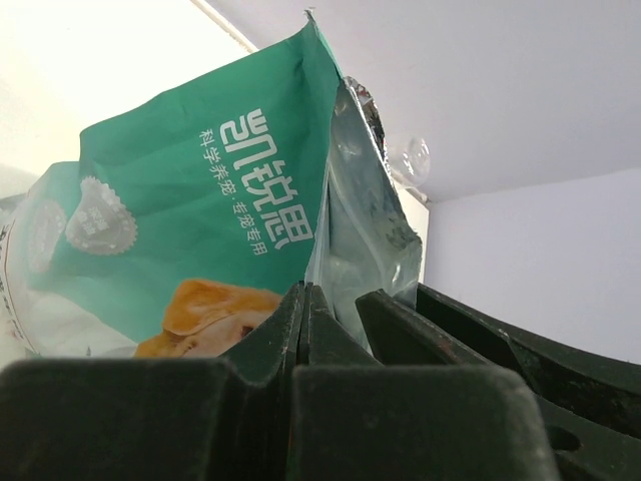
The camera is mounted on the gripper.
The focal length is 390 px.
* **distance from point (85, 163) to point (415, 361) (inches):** 6.5
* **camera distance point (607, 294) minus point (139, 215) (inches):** 20.7
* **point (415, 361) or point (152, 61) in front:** point (415, 361)
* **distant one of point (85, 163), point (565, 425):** point (85, 163)
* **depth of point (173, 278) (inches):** 7.9
